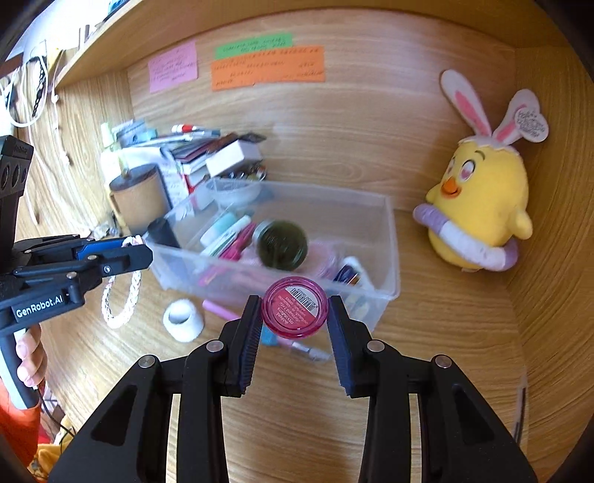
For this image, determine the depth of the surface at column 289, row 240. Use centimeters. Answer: I'd estimate 17.9 cm.
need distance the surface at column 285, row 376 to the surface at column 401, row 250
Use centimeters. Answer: The distance is about 22.7 cm.
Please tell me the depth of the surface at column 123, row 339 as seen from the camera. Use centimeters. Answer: 19.8 cm from the camera.
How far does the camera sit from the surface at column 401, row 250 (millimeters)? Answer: The surface at column 401, row 250 sits about 297 mm away.
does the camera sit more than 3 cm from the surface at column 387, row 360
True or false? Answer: true
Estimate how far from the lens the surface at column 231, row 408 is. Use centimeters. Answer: Approximately 15.4 cm.
